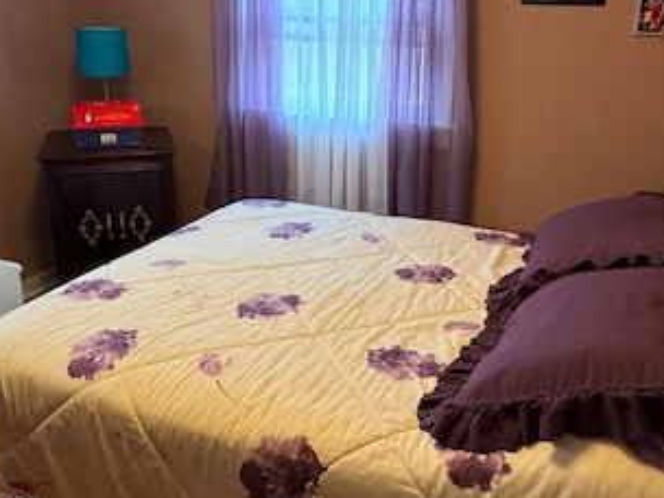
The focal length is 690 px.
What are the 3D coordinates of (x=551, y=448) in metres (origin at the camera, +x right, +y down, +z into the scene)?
(0.42, 0.37, 1.32)

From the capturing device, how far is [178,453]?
154 centimetres

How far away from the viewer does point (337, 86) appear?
10.5ft

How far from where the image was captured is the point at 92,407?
1631 millimetres

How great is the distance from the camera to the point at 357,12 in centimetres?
306

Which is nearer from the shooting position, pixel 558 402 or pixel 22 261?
pixel 558 402

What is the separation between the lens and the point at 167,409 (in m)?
1.57

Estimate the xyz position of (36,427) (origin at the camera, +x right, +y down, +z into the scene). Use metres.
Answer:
(-0.69, 0.41, 1.70)

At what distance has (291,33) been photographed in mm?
3221

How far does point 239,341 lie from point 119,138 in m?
1.93

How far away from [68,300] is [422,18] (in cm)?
186

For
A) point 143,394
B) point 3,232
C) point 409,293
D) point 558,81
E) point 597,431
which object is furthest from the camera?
point 3,232

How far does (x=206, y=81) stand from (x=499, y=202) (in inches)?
63.2

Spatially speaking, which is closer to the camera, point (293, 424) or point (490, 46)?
point (293, 424)

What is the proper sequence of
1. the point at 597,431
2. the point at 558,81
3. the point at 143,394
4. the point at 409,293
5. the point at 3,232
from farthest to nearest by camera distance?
1. the point at 3,232
2. the point at 558,81
3. the point at 409,293
4. the point at 143,394
5. the point at 597,431

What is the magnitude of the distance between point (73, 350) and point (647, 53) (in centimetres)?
238

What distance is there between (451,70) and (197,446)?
2.04 metres

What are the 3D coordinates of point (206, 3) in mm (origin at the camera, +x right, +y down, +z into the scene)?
(-620, -1230, 3415)

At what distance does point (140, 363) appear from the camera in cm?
169

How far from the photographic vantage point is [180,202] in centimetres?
387

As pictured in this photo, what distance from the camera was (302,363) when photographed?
5.54 ft

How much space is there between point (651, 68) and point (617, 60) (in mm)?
141

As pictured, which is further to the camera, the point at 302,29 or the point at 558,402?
the point at 302,29
